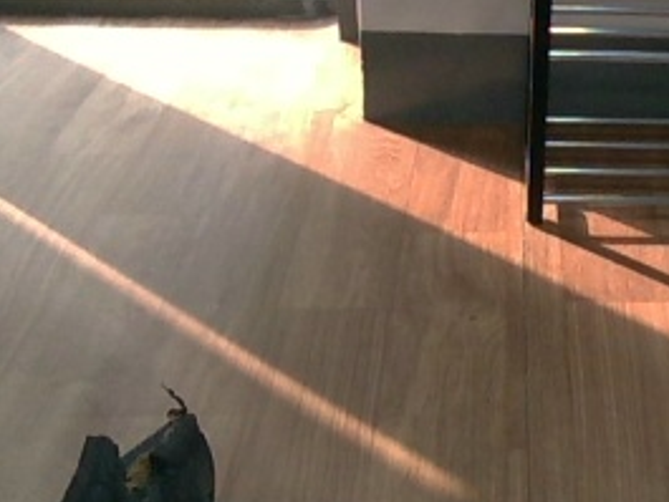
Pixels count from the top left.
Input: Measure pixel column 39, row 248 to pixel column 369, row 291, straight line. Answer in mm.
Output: 338 mm or so.
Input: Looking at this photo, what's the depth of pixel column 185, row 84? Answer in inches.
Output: That's 54 in.
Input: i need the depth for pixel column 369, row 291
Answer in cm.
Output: I'd say 93 cm.
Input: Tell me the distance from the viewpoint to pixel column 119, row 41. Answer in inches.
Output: That's 60 in.
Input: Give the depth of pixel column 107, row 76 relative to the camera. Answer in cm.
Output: 141 cm, roughly.
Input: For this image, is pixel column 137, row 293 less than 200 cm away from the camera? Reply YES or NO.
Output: YES
